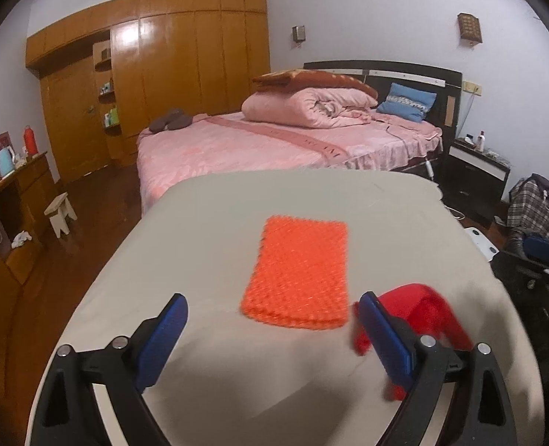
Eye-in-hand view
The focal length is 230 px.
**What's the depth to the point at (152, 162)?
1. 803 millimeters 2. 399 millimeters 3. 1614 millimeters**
1

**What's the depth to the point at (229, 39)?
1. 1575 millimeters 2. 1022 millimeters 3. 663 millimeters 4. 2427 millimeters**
4

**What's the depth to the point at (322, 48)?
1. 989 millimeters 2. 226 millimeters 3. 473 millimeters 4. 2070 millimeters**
4

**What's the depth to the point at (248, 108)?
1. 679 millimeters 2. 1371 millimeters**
2

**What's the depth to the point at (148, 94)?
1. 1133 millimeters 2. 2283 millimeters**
2

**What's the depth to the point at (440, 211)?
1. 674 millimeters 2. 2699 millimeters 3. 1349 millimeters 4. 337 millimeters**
4

